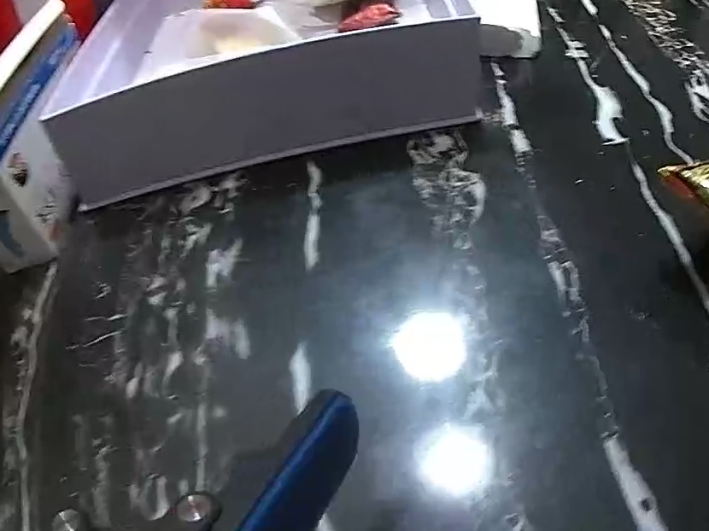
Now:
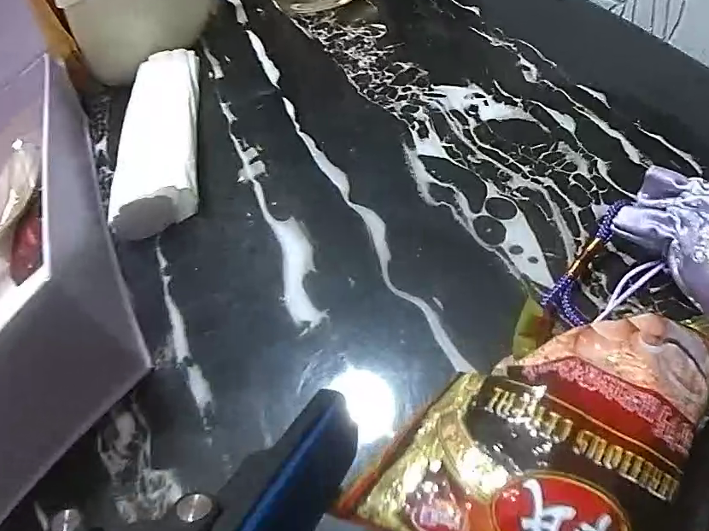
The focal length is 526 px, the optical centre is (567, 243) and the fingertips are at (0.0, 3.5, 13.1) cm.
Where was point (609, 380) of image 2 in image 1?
out of view
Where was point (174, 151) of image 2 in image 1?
[526, 13]
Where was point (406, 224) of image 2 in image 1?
[682, 121]
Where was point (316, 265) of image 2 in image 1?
[622, 116]
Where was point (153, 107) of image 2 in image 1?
out of view
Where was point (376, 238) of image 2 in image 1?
[663, 119]
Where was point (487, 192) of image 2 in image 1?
out of view
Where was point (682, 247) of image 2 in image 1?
out of view
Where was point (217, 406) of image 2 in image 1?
[533, 155]
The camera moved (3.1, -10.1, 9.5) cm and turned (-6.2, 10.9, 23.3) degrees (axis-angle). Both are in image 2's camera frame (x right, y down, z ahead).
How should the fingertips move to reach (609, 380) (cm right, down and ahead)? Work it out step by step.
In image 1: out of view, so can't triangulate
Depth ≈ 10.2 cm
Right of the camera = (x - centre x) × depth / focal length = (609 - 567) × 10.2 / 526 = 0.8 cm
Down from the camera = (y - centre y) × depth / focal length = (380 - 243) × 10.2 / 526 = 2.7 cm
Offset = (right, down, depth) - fingertips = (0.8, 2.7, 10.2) - (0.0, 3.5, 13.1) = (0.8, -0.8, -2.9) cm
Between the fingers? maybe
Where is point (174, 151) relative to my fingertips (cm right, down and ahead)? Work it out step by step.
In image 1: (526, 13)
Lens distortion: large, but it has little effect on this depth
Corrected for the turn = (526, 13) rotated by (6.2, -10.9, -23.3) degrees = (309, -10)
Disparity in y = -10 - 151 = -161 px
Pixels from centre = -10 - 243 = -253 px
Depth = (focal length × move down - pixels from centre × move ahead) / disparity = (526 × (-10.1) - (-253) × 9.5) / (-161) = (-5312.6 - (-2403.5)) / (-161) = -2909.1 / (-161) = 18.1 cm
Right of the camera ≈ -17.3 cm
Down from the camera ≈ -4.1 cm
Offset = (right, down, depth) - fingertips = (-17.3, -4.1, 18.1) - (0.0, 3.5, 13.1) = (-17.3, -7.6, 5.0) cm
Between the fingers? no
